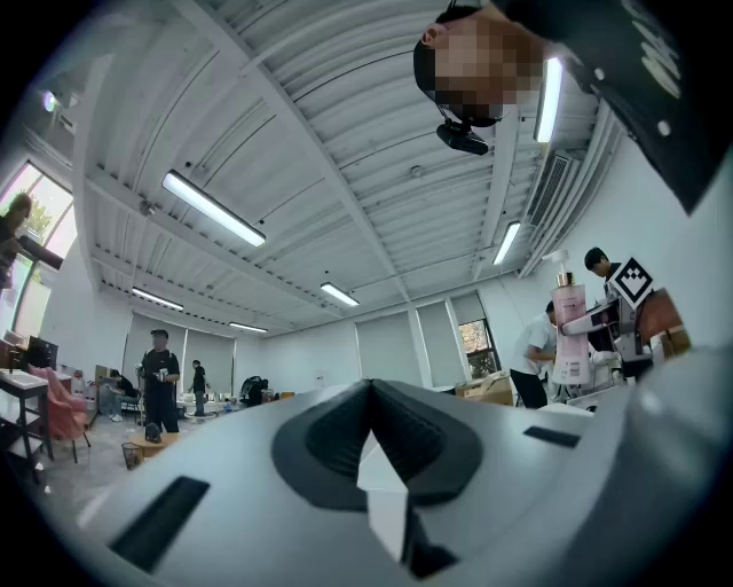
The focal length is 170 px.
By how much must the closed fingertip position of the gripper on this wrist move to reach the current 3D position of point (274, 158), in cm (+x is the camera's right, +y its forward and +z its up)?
(-82.4, 106.4, 124.5)

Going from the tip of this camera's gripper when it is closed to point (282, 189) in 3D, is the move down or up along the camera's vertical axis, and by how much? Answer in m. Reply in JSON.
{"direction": "up", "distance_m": 1.106}

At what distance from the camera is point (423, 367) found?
12.535 ft

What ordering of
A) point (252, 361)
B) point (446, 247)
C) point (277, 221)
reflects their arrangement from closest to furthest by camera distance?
point (277, 221) → point (446, 247) → point (252, 361)

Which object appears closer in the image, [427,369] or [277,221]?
[277,221]

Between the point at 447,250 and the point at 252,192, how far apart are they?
2.92m

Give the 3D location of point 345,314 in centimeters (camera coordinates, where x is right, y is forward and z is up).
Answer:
(-61.8, 472.6, -54.8)

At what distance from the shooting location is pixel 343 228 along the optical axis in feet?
6.90

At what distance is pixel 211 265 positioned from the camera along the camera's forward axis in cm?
220.3

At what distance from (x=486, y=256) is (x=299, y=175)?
9.746ft

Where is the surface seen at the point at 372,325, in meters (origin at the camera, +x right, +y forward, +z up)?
(0.138, 4.629, -0.816)

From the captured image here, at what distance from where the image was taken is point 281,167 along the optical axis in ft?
4.16

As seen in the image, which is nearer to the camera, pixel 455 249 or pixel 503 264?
pixel 455 249

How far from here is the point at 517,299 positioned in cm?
344.5

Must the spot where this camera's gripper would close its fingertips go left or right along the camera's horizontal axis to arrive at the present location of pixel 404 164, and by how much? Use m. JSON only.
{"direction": "right", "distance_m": 0.350}

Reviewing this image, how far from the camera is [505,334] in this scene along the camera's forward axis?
131.52 inches

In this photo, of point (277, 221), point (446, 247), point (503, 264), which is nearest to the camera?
point (277, 221)

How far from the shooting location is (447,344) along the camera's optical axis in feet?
12.54

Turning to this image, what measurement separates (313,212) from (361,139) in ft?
3.06

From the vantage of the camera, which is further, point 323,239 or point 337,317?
point 337,317

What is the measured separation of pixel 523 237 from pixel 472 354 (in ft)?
9.11

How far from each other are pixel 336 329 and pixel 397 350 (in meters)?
1.85

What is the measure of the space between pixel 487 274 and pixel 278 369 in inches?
258.74

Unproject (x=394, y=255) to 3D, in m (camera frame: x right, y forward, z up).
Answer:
(0.441, 2.779, 0.655)

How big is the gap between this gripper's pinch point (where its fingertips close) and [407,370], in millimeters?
4370

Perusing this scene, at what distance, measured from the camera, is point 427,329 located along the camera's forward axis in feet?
13.42

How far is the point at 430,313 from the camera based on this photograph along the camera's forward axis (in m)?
4.19
